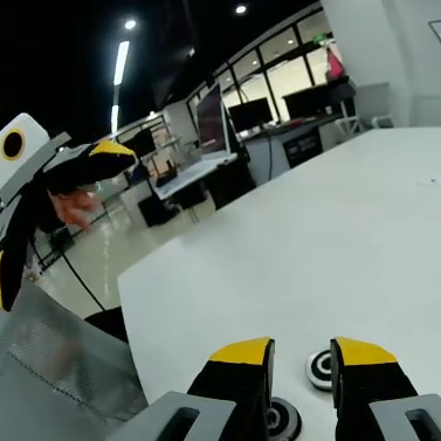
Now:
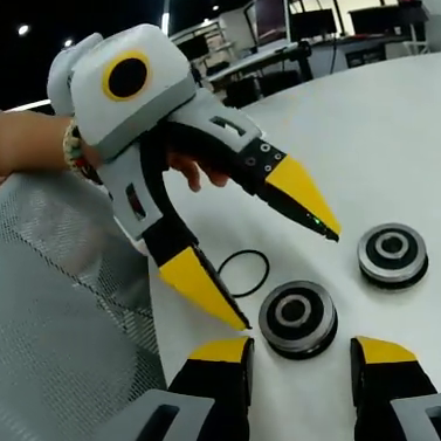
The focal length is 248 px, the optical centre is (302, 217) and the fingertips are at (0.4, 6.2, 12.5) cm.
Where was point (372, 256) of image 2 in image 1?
[316, 373]
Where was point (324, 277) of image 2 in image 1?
[286, 390]
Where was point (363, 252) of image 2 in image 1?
[309, 370]
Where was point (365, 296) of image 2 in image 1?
[317, 399]
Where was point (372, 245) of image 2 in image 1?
[315, 362]
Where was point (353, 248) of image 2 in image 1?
[302, 368]
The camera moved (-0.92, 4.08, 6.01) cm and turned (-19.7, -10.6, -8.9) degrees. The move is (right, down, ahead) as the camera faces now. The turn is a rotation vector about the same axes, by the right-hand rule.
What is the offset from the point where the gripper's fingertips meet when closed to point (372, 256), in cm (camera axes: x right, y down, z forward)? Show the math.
Same point in image 1: (316, 373)
Lens distortion: too large to triangulate
Depth by eye ≈ 13.5 cm
Right of the camera ≈ 4.0 cm
Down from the camera ≈ 2.2 cm
Offset = (right, down, depth) − fingertips = (4.0, 2.2, 13.5) − (0.4, 6.2, 12.5) = (3.6, -4.0, 1.0) cm
Between the fingers? no
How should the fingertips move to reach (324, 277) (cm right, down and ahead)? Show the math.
Same point in image 1: (286, 390)
Lens distortion: too large to triangulate
Depth by eye ≈ 15.3 cm
Right of the camera = (x − centre x) × depth ÷ focal length = (324 − 302) × 15.3 ÷ 248 = 1.4 cm
Down from the camera = (y − centre y) × depth ÷ focal length = (277 − 217) × 15.3 ÷ 248 = 3.7 cm
Offset = (right, down, depth) − fingertips = (1.4, 3.7, 15.3) − (0.4, 6.2, 12.5) = (1.0, -2.5, 2.8) cm
Between the fingers? no
